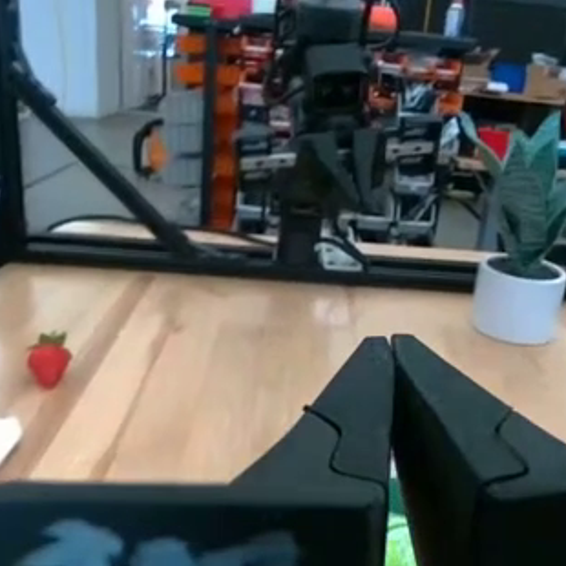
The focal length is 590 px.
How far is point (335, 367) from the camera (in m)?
0.560
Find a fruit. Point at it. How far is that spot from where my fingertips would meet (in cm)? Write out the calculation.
Where the fingertips would meet: pixel (388, 359), depth ≈ 10.9 cm
Fruit: pixel (48, 356), depth ≈ 48.4 cm
Ahead = object depth − fingertip depth = 48.4 − 10.9 = 37.5 cm
Right of the fingertips ≈ -24.4 cm
Down from the fingertips ≈ 6.3 cm
Straight-line distance = √(ahead² + right² + down²) = √(37.5² + (-24.4)² + 6.3²) = 45.2 cm
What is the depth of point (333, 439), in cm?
6.5
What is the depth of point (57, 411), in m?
0.453
